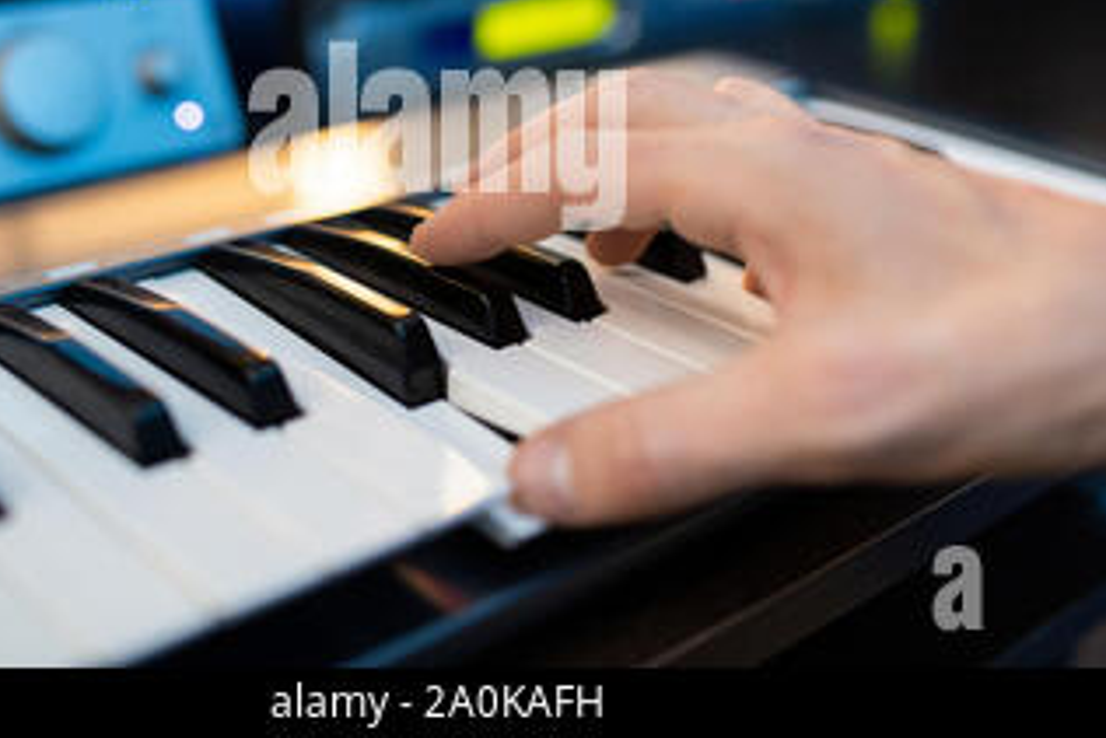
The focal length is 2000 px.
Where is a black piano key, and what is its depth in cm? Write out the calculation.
Pixel: (337, 316)
Endpoints: (208, 250), (446, 386)
Span in pixels = √((446 − 208)² + (386 − 250)²) = 274 px
Actual span ≈ 8.1 cm
Distance = focal length × actual span ÷ span in pixels = 2000 × 8.1 ÷ 274 = 59.1 cm
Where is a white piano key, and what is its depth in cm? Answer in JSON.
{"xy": [134, 494], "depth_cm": 51.2}
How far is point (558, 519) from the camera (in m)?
0.50
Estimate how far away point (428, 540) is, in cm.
50.3
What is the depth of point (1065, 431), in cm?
51.8
